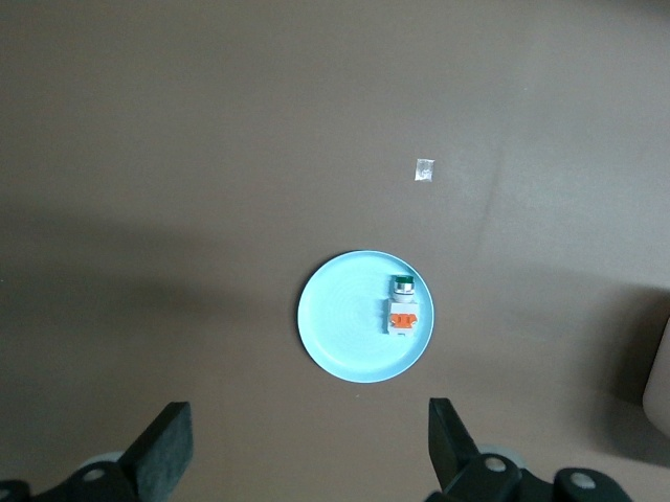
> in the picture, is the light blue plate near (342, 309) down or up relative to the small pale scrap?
Down.
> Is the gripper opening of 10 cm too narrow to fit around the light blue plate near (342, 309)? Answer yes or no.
Yes.
